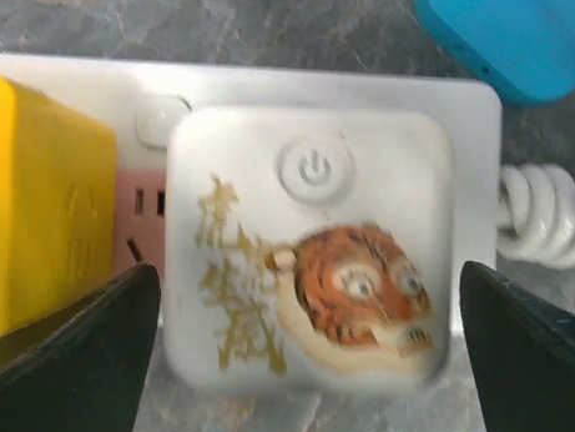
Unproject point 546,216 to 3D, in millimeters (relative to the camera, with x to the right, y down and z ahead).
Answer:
(86, 0, 173)

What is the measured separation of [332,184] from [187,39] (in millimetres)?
99

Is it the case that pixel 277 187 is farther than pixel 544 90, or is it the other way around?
pixel 544 90

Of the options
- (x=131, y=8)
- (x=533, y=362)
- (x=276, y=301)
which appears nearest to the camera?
(x=533, y=362)

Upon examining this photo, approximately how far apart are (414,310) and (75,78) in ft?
0.382

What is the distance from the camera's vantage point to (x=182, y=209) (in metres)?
0.124

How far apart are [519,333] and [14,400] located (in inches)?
3.53

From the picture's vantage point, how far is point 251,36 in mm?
191

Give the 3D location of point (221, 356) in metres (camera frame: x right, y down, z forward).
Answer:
(-0.015, 0.031, 0.122)

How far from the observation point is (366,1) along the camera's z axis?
192 millimetres

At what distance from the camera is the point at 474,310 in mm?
134

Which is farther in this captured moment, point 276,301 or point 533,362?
point 276,301

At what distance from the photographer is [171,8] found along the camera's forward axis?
19.0cm

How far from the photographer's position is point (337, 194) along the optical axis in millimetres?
122

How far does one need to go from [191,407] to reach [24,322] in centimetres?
9.6

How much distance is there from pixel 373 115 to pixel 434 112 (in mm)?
49

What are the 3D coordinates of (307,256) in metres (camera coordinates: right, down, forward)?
(0.005, 0.009, 0.122)

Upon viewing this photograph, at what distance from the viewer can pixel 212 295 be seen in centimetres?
12.3

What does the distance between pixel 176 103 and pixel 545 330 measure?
0.385 feet

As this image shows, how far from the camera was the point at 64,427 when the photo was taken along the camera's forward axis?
0.315 ft

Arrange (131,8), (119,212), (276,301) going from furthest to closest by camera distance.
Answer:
(131,8) > (119,212) > (276,301)

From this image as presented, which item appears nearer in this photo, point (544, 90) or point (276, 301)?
point (276, 301)

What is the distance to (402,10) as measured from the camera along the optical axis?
7.56 inches
